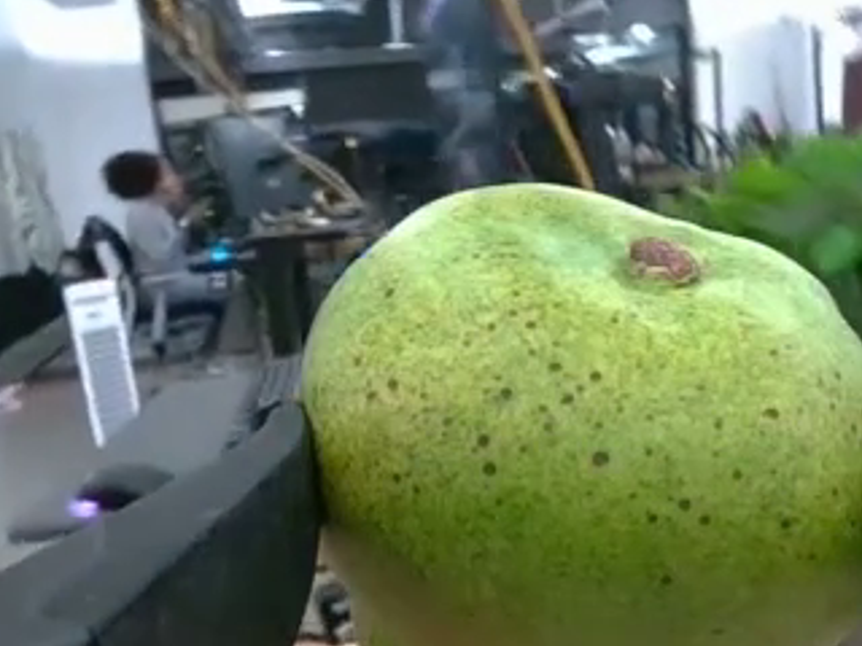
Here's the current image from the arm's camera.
Which way and how far, horizontally and vertically, to line the fingers up with the green fruit located at column 602, row 407?
0.3cm to the left, then 1.4cm up

